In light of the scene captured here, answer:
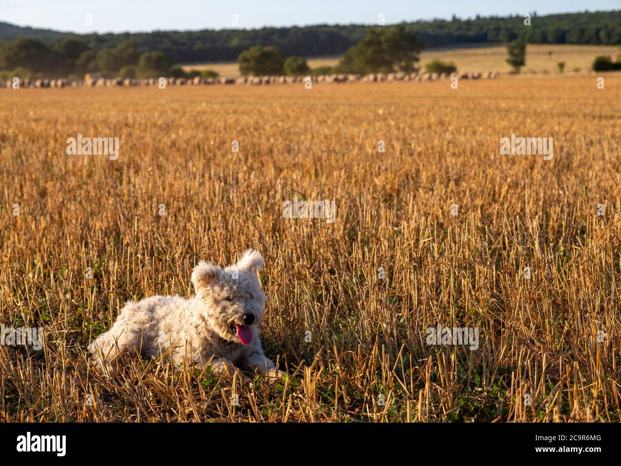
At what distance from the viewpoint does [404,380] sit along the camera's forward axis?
3029 mm

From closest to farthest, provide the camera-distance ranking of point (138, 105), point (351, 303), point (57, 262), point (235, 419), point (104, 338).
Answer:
1. point (235, 419)
2. point (104, 338)
3. point (351, 303)
4. point (57, 262)
5. point (138, 105)

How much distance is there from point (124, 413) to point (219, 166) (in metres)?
7.18

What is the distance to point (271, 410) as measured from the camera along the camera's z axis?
296 centimetres

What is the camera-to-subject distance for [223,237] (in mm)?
5490

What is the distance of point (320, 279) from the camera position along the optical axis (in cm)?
475

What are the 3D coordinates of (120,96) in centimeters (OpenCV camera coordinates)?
(-1320, -947, 4077)

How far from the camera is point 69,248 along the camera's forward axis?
5.27m

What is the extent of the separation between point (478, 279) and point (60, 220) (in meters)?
4.63

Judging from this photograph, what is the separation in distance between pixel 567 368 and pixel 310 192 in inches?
189

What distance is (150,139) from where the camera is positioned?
1311cm

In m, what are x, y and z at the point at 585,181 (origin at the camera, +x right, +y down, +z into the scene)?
(3.80, -0.71, 8.14)

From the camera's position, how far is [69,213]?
6.61 meters

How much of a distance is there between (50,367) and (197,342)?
97cm

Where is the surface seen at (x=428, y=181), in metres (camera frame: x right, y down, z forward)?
(1.67, -0.73, 8.29)

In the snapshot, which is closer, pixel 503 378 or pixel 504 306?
pixel 503 378

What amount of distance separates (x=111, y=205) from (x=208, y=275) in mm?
4216

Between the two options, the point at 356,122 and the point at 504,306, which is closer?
the point at 504,306

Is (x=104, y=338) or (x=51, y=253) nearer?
(x=104, y=338)

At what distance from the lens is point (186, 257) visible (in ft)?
17.0

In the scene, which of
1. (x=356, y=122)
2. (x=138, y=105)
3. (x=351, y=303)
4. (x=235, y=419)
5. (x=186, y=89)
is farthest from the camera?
(x=186, y=89)

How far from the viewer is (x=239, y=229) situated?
228 inches

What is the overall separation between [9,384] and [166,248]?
2.29 m
